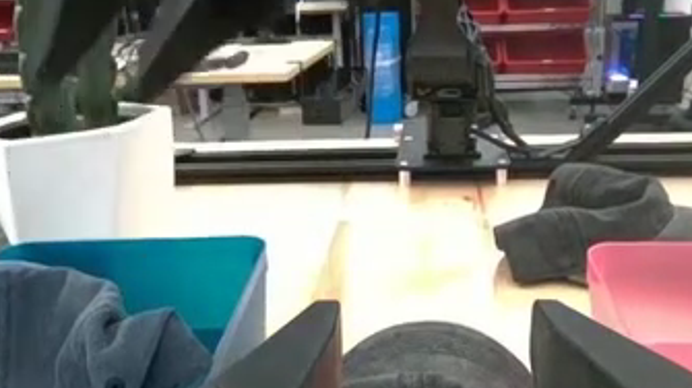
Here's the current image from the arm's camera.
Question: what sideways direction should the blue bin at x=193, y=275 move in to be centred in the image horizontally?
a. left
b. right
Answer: b

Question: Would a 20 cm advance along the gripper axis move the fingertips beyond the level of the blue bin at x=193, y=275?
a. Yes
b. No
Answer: b

